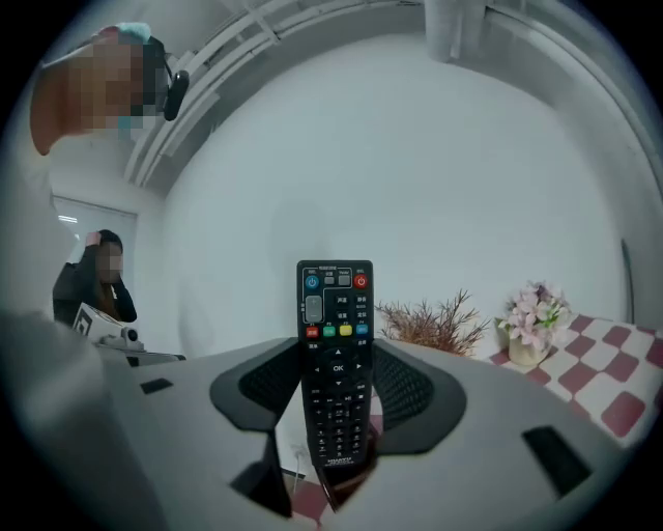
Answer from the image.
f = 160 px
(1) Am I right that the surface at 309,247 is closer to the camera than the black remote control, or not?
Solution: No.
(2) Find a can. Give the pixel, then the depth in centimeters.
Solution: No can in view.
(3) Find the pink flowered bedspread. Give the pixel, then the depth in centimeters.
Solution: No pink flowered bedspread in this image.
